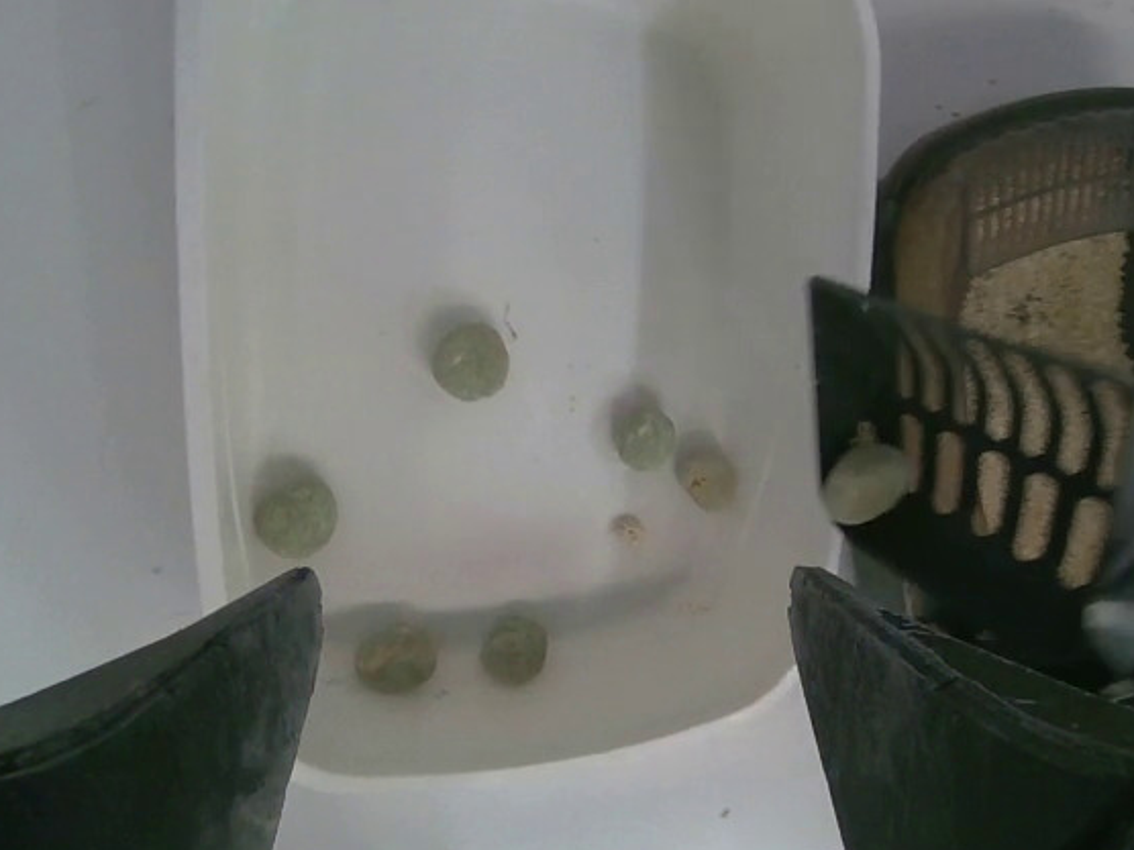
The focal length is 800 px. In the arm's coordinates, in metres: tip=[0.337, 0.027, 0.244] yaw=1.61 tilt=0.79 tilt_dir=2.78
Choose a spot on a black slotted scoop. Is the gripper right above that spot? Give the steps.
Black slotted scoop: pixel (1033, 449)
Going straight down, the gripper lands at: (375, 453)
Offset right in the picture ≈ 0.152 m
Offset up in the picture ≈ 0.016 m
Picture right, in the arm's axes = (cos(yaw), sin(yaw)) = (cos(1.61), sin(1.61)) = (-0.039, 0.999)
Picture up, in the arm's axes = (-sin(yaw), cos(yaw)) = (-0.999, -0.039)
Move = offset right × picture right + offset up × picture up = 0.152 × (-0.039, 0.999) + 0.016 × (-0.999, -0.039) = (-0.022, 0.151) m
Target = tip + move = (0.337, 0.027) + (-0.022, 0.151) = (0.315, 0.178) m
Length of the move = √((-0.022)² + 0.151²) = 0.153 m
Lined up (within 0.02 m)? 0.153 ≥ 0.02, so no
